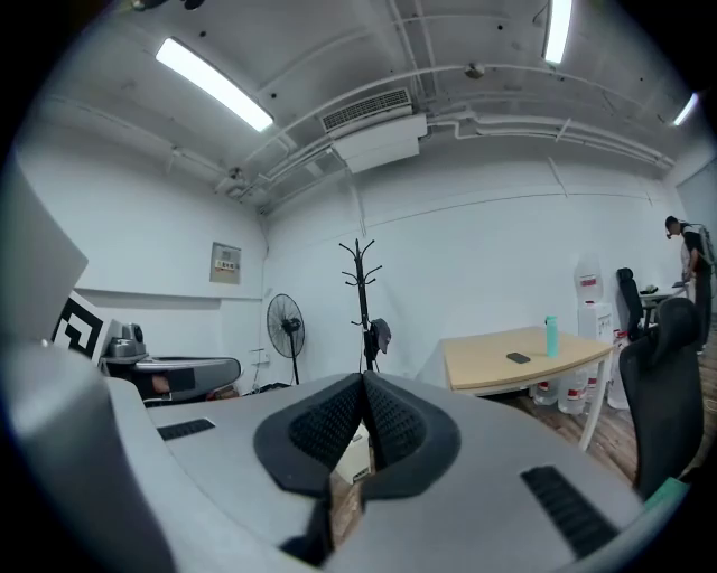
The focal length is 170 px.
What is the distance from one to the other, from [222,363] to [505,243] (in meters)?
2.417

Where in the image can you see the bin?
(355,452)

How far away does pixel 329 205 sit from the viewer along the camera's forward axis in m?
2.611

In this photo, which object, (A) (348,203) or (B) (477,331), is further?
(A) (348,203)

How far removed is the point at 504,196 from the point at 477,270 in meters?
1.075

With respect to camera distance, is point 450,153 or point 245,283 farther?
point 245,283

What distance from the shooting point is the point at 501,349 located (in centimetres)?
103.4

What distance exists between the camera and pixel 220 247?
90.56 inches

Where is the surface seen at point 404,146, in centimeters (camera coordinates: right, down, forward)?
(58.7, -185.2, 176.0)

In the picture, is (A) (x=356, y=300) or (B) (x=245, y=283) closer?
(A) (x=356, y=300)

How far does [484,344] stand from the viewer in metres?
1.272

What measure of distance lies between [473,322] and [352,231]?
1969 millimetres

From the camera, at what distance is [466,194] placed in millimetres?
1797

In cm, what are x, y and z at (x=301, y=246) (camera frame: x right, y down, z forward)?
(-96.9, -74.8, 277.3)

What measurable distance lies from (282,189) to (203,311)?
2.578 m

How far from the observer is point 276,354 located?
9.179 feet

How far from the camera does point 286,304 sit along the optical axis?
2208 millimetres

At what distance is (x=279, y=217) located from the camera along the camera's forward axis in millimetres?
3105
